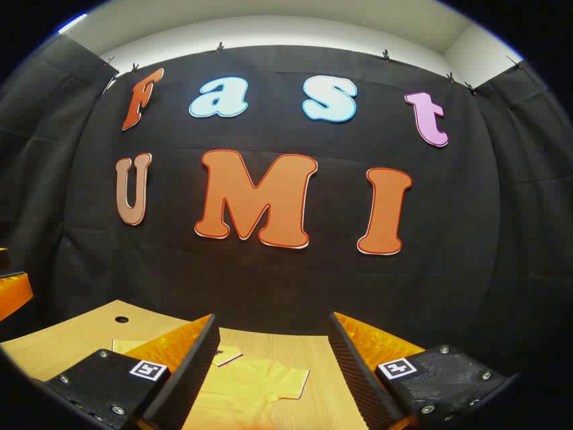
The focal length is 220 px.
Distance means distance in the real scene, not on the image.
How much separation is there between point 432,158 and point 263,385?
0.891 meters

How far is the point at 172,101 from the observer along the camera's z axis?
2.009 ft

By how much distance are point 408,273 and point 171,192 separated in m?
0.830

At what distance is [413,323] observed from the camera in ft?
2.065

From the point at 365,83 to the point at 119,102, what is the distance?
1046mm

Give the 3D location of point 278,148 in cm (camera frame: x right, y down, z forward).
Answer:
(-2.1, -22.1, 61.0)

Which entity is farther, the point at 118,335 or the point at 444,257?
the point at 444,257

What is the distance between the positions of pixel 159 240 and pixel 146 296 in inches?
10.51

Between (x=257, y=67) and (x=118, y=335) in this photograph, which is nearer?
(x=118, y=335)

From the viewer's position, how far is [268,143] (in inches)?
24.02

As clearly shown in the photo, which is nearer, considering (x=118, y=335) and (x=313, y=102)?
(x=118, y=335)

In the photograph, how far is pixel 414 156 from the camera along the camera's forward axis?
0.605 m

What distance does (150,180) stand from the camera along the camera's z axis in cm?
61.5

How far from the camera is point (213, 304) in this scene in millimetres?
626

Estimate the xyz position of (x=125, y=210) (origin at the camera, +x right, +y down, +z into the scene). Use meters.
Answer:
(-0.584, -0.026, 0.635)

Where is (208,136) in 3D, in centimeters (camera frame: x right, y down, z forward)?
(-24.2, -28.6, 61.1)

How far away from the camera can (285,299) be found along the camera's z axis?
62.5 cm

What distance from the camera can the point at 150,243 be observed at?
62.2 cm

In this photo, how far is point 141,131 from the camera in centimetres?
61.5

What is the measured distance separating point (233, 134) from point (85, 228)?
72.7 centimetres

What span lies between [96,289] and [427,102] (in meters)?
1.577
